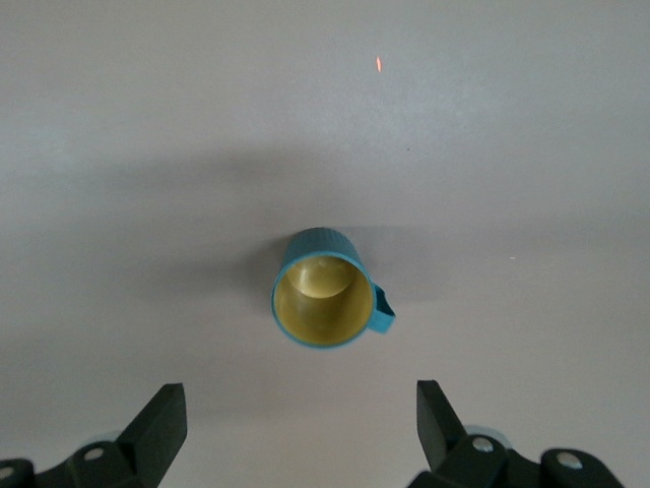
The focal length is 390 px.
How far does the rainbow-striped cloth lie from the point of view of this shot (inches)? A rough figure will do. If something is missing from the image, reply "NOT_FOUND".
NOT_FOUND

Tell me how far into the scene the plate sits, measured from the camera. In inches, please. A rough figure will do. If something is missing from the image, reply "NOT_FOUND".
NOT_FOUND

